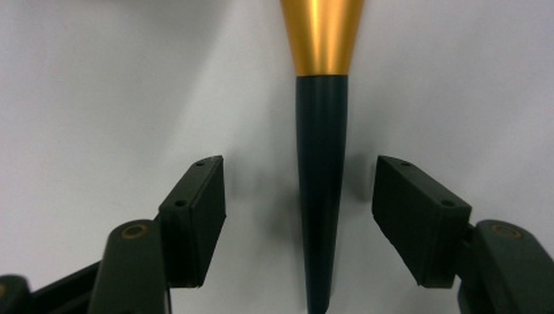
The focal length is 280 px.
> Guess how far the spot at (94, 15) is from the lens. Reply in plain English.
From the viewpoint of this photo, the spot at (94, 15) is 105 millimetres away.
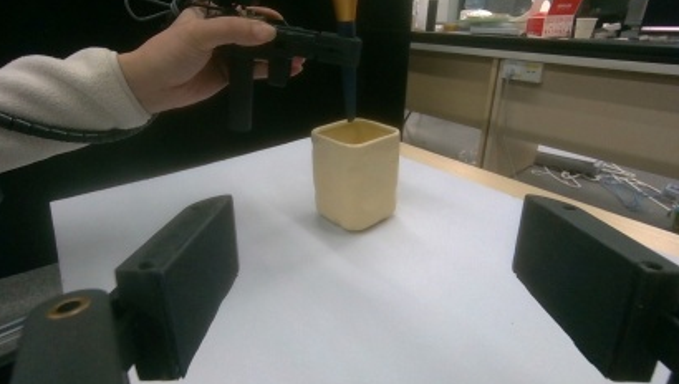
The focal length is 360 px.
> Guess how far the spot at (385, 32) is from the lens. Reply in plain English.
From the viewpoint of this photo, the spot at (385, 32) is 1214 millimetres away.
